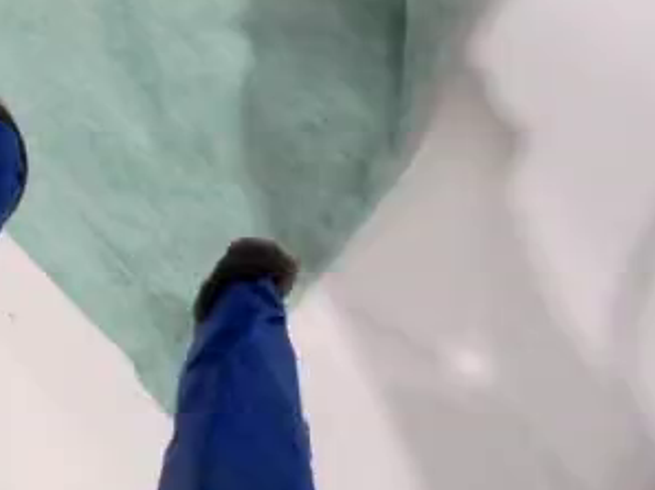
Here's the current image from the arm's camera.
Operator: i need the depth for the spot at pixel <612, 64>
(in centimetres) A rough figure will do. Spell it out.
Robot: Twenty-six centimetres
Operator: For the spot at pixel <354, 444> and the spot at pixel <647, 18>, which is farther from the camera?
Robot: The spot at pixel <354, 444>
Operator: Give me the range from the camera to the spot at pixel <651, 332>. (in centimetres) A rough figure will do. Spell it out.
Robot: Twenty-seven centimetres
